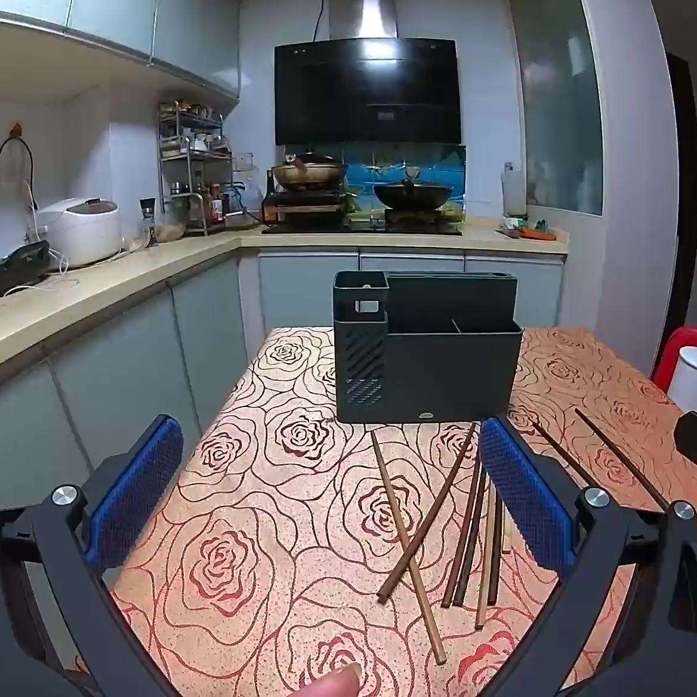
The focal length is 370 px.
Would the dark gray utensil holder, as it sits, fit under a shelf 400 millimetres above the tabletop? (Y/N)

Y

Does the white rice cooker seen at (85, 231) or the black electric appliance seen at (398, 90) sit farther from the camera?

The black electric appliance

